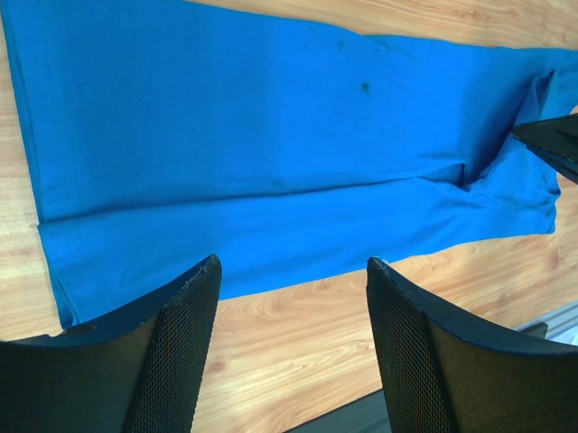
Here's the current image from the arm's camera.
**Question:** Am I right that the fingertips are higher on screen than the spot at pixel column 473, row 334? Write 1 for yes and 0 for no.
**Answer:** 1.

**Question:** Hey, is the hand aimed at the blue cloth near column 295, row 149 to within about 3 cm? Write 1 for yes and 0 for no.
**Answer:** 0

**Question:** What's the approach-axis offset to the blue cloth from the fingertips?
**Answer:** Roughly 15.3 cm.

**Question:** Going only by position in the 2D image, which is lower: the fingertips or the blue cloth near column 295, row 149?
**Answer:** The fingertips.

